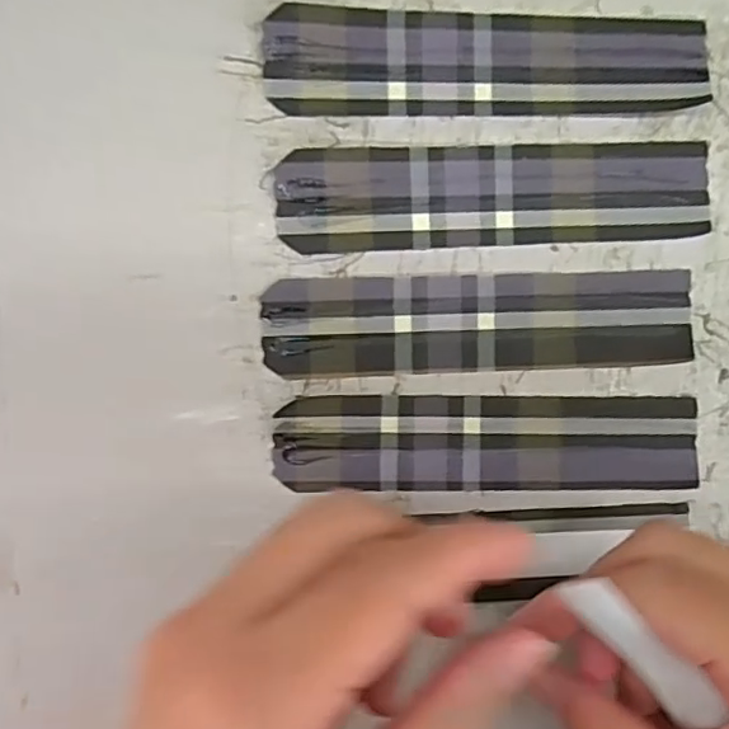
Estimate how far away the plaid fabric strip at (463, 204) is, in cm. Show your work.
Endpoints: (274, 201), (709, 193)
Real span ~ 14.0 cm
Span in the image = sqrt((709 - 274)**2 + (201 - 193)**2) = 435 px
Focal length ~ 720 px
Depth = focal length * real span / span in the image = 720 * 14.0 / 435 = 23.2 cm
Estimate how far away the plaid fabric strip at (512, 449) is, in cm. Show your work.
Endpoints: (272, 441), (696, 441)
Real span ~ 14.0 cm
Span in the image = 696 - 272 = 424 px
Depth = focal length * real span / span in the image = 720 * 14.0 / 424 = 23.8 cm
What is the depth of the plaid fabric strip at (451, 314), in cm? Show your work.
Endpoints: (262, 330), (689, 314)
Real span ~ 14.1 cm
Span in the image = sqrt((689 - 262)**2 + (330 - 314)**2) = 427 px
Depth = focal length * real span / span in the image = 720 * 14.1 / 427 = 23.8 cm
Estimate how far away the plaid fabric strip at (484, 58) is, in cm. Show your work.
Endpoints: (263, 58), (708, 58)
Real span ~ 14.2 cm
Span in the image = 708 - 263 = 445 px
Depth = focal length * real span / span in the image = 720 * 14.2 / 445 = 23.0 cm
